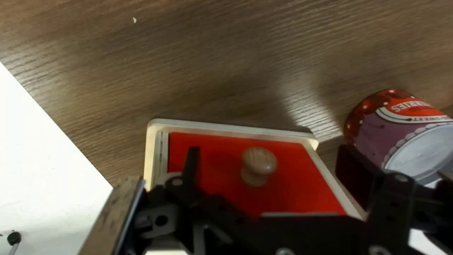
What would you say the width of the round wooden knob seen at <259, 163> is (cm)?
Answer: 2.1cm
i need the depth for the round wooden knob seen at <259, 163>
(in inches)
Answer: 6.5in
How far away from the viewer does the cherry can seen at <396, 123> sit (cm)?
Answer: 17.7cm
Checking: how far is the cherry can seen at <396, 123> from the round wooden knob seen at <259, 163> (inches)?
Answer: 3.9in
